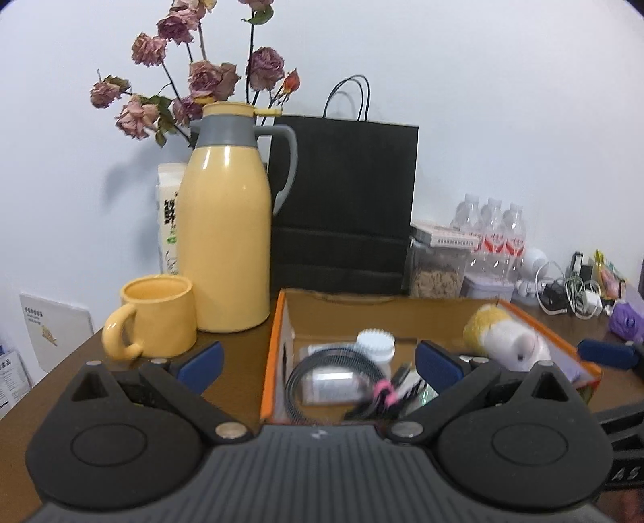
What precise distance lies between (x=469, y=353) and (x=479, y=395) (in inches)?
10.95

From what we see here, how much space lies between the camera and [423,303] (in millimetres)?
382

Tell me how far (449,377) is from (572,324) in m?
0.61

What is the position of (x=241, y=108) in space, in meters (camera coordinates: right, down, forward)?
(-0.102, -0.207, 0.340)

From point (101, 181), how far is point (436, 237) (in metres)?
0.76

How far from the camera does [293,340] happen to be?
37.5 cm

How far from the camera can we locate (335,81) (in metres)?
0.52

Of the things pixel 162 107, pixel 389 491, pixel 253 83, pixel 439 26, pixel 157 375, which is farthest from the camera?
pixel 439 26

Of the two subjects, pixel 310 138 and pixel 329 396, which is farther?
pixel 310 138

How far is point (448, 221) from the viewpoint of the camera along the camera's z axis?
0.60 m

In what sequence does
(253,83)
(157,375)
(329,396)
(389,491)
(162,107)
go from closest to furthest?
(389,491) → (157,375) → (329,396) → (253,83) → (162,107)

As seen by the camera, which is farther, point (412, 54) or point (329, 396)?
point (412, 54)

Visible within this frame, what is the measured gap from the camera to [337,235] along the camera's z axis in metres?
0.50

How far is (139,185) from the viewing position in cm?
58.2

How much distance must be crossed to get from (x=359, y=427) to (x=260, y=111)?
1.297 ft

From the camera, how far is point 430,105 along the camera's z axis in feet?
1.75

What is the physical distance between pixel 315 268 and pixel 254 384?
26.0cm

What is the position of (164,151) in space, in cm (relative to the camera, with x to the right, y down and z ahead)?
(-34.4, -25.9, 56.5)

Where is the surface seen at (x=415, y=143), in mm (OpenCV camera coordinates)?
(157, -206, 447)

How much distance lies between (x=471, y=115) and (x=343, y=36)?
322 mm

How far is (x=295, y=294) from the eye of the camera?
1.195 ft

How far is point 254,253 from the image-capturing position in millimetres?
390

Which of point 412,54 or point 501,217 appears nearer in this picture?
point 412,54
